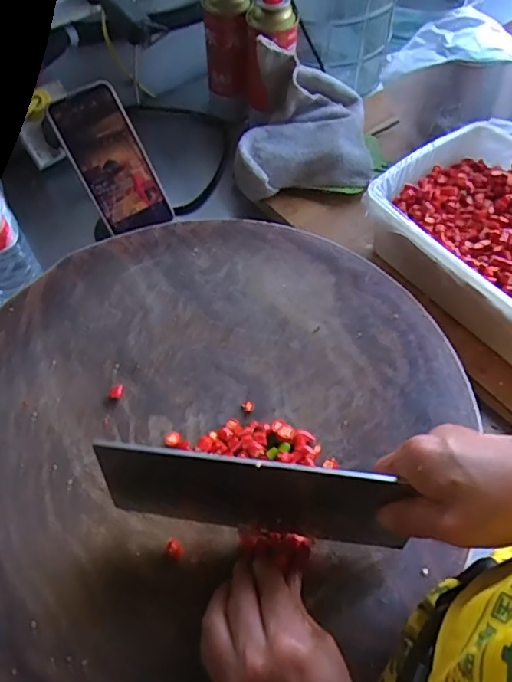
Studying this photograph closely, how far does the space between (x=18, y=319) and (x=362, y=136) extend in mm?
455

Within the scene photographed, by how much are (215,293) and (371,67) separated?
52.1cm

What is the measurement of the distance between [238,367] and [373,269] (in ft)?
0.563

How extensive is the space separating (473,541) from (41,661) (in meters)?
0.289

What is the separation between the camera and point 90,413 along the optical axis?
457 millimetres

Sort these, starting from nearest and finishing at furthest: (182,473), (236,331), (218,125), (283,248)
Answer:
(182,473) → (236,331) → (283,248) → (218,125)

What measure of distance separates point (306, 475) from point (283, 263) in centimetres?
27.6

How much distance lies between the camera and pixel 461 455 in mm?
295

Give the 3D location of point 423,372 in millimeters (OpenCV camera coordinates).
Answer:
(149, 28, 471)

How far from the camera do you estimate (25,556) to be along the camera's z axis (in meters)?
0.395

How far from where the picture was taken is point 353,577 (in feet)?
1.250

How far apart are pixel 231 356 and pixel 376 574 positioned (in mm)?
217

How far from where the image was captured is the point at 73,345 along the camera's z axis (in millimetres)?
493

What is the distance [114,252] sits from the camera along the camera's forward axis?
0.552 metres

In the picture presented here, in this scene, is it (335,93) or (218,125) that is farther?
(218,125)

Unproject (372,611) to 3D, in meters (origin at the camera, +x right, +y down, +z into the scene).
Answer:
(0.081, 0.189, 0.369)

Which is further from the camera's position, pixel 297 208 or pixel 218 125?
pixel 218 125

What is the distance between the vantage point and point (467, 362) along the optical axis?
0.544 m

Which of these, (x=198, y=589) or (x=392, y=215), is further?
(x=392, y=215)

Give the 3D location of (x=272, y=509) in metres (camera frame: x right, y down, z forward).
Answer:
(0.011, 0.115, 0.363)

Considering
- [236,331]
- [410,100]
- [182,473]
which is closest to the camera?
[182,473]

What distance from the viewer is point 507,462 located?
0.932 ft

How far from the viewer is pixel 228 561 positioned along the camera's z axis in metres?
0.388
